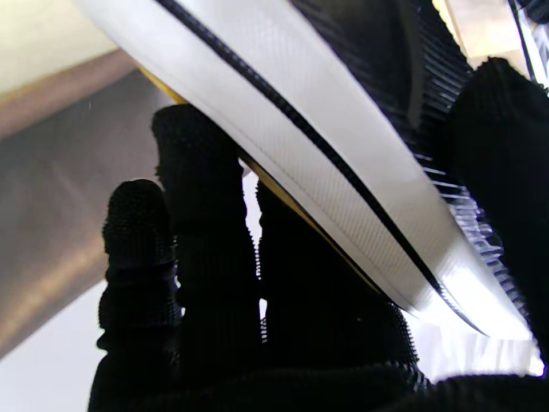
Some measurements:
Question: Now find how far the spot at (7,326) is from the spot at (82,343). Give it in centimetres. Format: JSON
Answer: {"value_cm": 7}

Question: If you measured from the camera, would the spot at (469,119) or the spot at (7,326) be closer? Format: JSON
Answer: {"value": "spot at (469,119)"}

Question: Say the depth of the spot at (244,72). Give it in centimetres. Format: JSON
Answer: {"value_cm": 6}

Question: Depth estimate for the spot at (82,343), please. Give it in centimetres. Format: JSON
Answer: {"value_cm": 36}

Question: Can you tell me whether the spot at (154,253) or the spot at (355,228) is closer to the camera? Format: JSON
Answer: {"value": "spot at (355,228)"}

